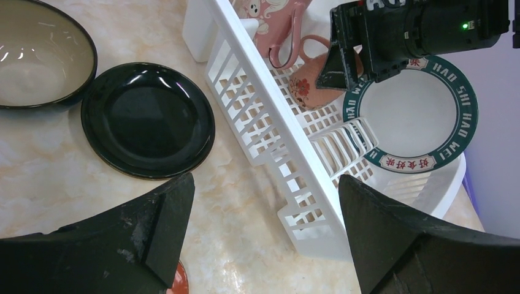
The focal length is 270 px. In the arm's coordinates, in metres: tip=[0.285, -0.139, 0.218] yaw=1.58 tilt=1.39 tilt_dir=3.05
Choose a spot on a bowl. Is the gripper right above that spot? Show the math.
Bowl: pixel (48, 48)
Going straight down, the gripper lands at: (181, 235)
Error right in the picture ~ -0.176 m
Error up in the picture ~ 0.168 m
Picture right, in the arm's axes = (cos(yaw), sin(yaw)) = (cos(1.58), sin(1.58)) = (-0.009, 1.000)
Picture up, in the arm's axes = (-sin(yaw), cos(yaw)) = (-1.000, -0.009)
Move = error right * picture right + error up * picture up = -0.176 * (-0.009, 1.000) + 0.168 * (-1.000, -0.009) = (-0.166, -0.178) m
New position = tip + move = (0.285, -0.139) + (-0.166, -0.178) = (0.119, -0.317) m
Length of the move = sqrt((-0.166)**2 + (-0.178)**2) = 0.243 m
Lined up (within 0.02 m)? 0.243 >= 0.02, so no
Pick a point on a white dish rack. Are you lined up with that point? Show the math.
White dish rack: pixel (295, 134)
Going straight down, the gripper lands at: (181, 235)
Error right in the picture ~ 0.061 m
Error up in the picture ~ 0.076 m
Picture right, in the arm's axes = (cos(yaw), sin(yaw)) = (cos(1.58), sin(1.58)) = (-0.009, 1.000)
Picture up, in the arm's axes = (-sin(yaw), cos(yaw)) = (-1.000, -0.009)
Move = error right * picture right + error up * picture up = 0.061 * (-0.009, 1.000) + 0.076 * (-1.000, -0.009) = (-0.077, 0.060) m
New position = tip + move = (0.285, -0.139) + (-0.077, 0.060) = (0.208, -0.079) m
Length of the move = sqrt((-0.077)**2 + 0.060**2) = 0.098 m
Lined up (within 0.02 m)? 0.098 >= 0.02, so no
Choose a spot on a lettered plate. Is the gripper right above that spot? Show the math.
Lettered plate: pixel (417, 107)
Going straight down, the gripper lands at: (181, 235)
Error right in the picture ~ 0.309 m
Error up in the picture ~ 0.203 m
Picture right, in the arm's axes = (cos(yaw), sin(yaw)) = (cos(1.58), sin(1.58)) = (-0.009, 1.000)
Picture up, in the arm's axes = (-sin(yaw), cos(yaw)) = (-1.000, -0.009)
Move = error right * picture right + error up * picture up = 0.309 * (-0.009, 1.000) + 0.203 * (-1.000, -0.009) = (-0.206, 0.307) m
New position = tip + move = (0.285, -0.139) + (-0.206, 0.307) = (0.079, 0.168) m
Length of the move = sqrt((-0.206)**2 + 0.307**2) = 0.370 m
Lined up (within 0.02 m)? 0.370 >= 0.02, so no
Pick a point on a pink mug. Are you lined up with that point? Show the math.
Pink mug: pixel (278, 13)
Going straight down, the gripper lands at: (181, 235)
Error right in the picture ~ 0.055 m
Error up in the picture ~ 0.270 m
Picture right, in the arm's axes = (cos(yaw), sin(yaw)) = (cos(1.58), sin(1.58)) = (-0.009, 1.000)
Picture up, in the arm's axes = (-sin(yaw), cos(yaw)) = (-1.000, -0.009)
Move = error right * picture right + error up * picture up = 0.055 * (-0.009, 1.000) + 0.270 * (-1.000, -0.009) = (-0.270, 0.053) m
New position = tip + move = (0.285, -0.139) + (-0.270, 0.053) = (0.015, -0.086) m
Length of the move = sqrt((-0.270)**2 + 0.053**2) = 0.275 m
Lined up (within 0.02 m)? 0.275 >= 0.02, so no
